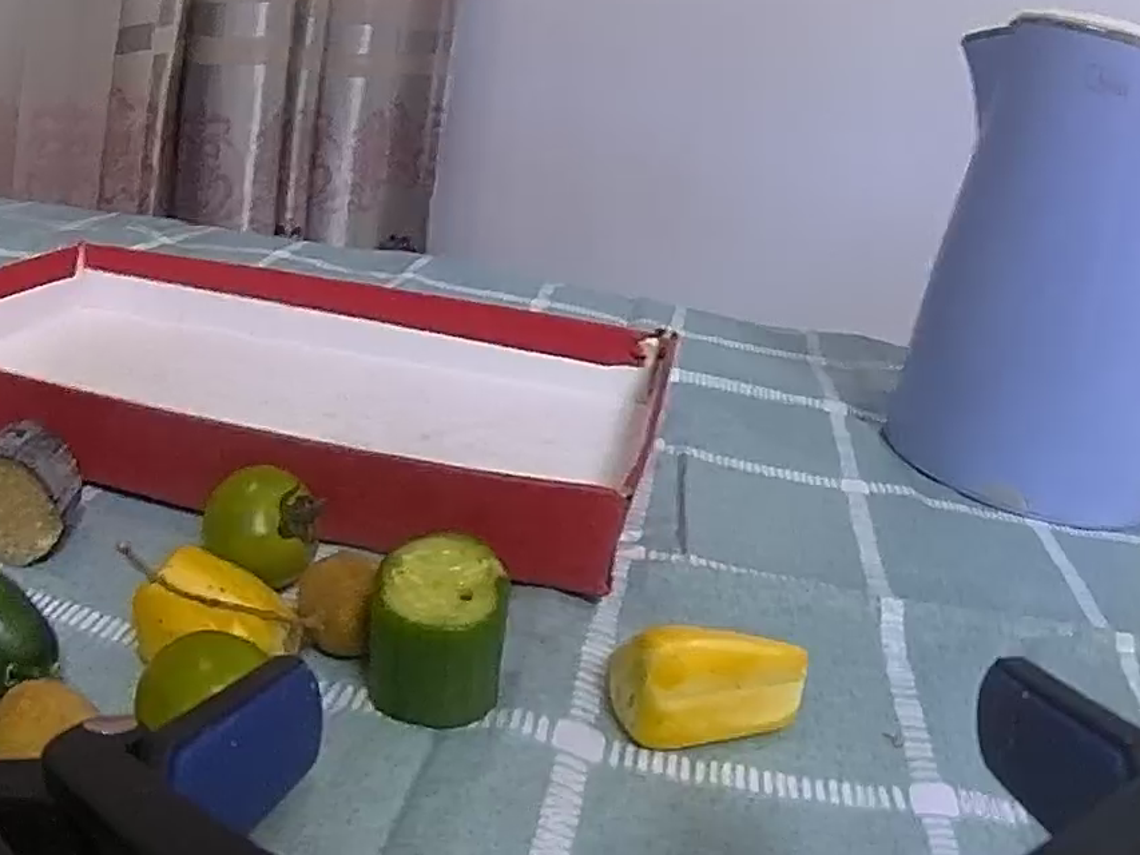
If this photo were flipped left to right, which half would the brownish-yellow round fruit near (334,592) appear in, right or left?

right

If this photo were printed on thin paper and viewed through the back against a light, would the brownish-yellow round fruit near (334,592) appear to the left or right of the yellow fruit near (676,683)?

right

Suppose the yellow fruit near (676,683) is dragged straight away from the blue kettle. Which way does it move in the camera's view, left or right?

left

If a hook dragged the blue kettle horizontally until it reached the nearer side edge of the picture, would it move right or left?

right

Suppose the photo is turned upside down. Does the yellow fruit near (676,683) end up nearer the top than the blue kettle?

yes

